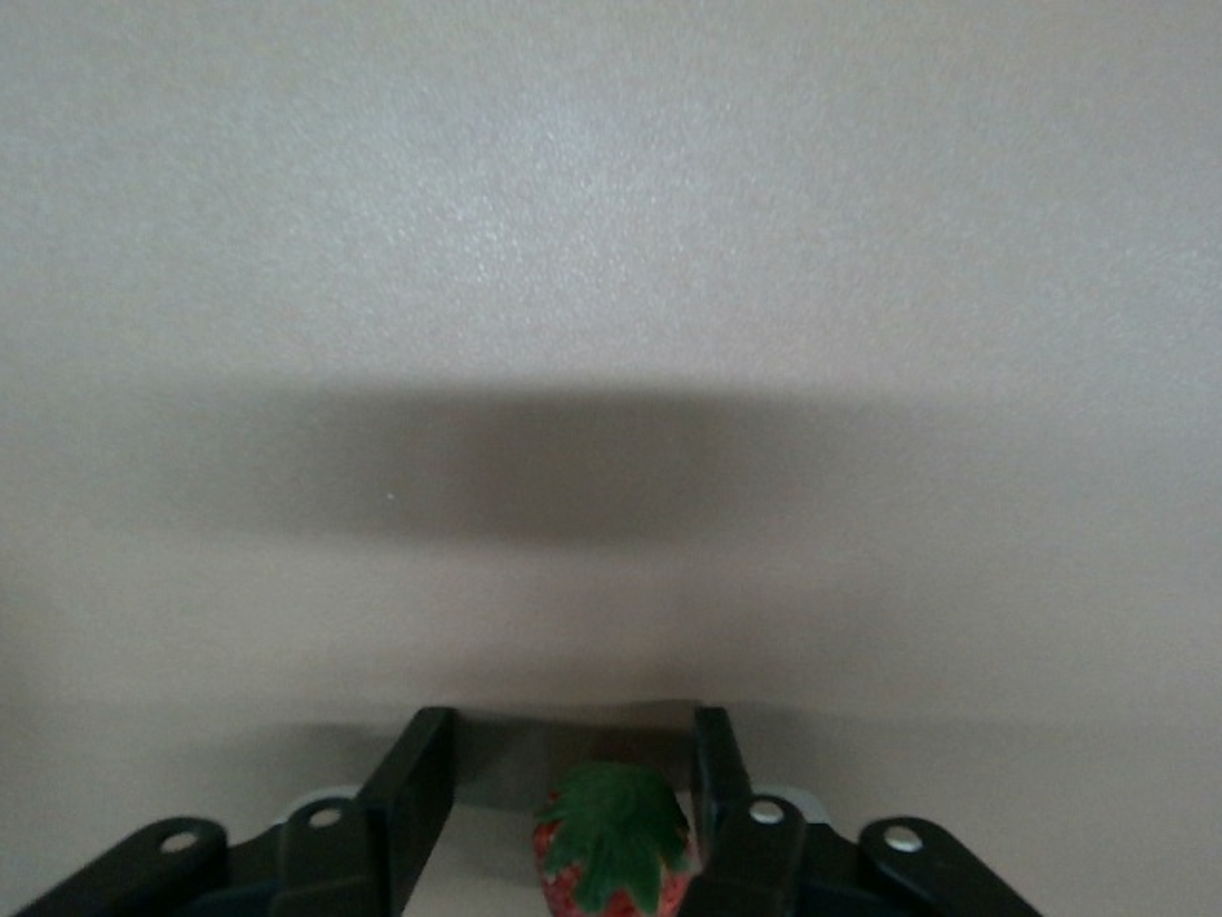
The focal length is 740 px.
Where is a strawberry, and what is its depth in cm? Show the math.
Pixel: (613, 839)
Opposite edges: (535, 839), (688, 839)
Size in the image = 688 - 535 = 153 px
Actual size ≈ 2.8 cm
Depth = focal length * actual size / size in the image = 740 * 2.8 / 153 = 13.5 cm
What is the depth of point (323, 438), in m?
0.14
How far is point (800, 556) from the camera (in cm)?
14.9
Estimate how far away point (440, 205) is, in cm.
13.4
